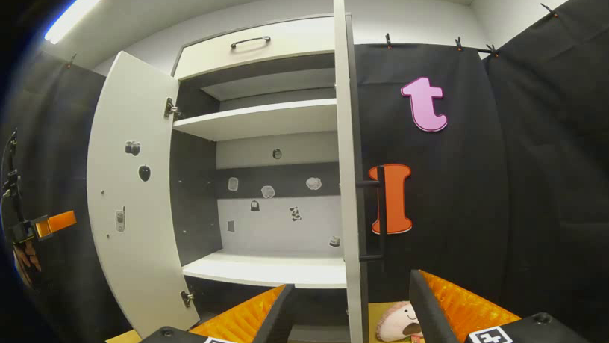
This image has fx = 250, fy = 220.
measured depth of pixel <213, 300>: 59.5 centimeters
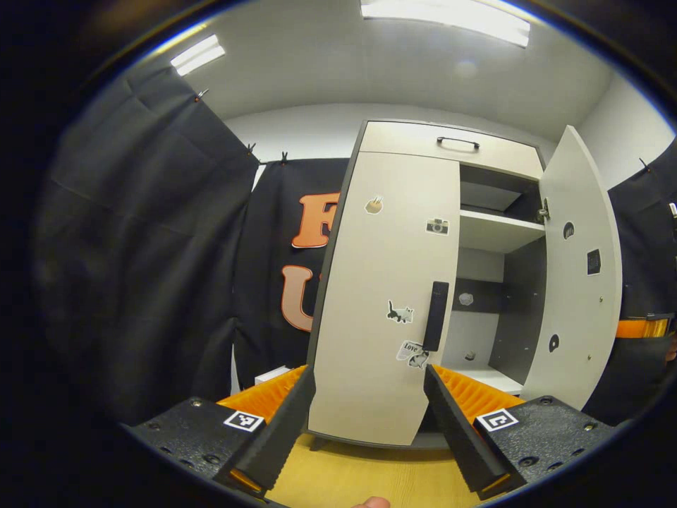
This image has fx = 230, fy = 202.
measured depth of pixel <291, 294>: 108.8 centimeters
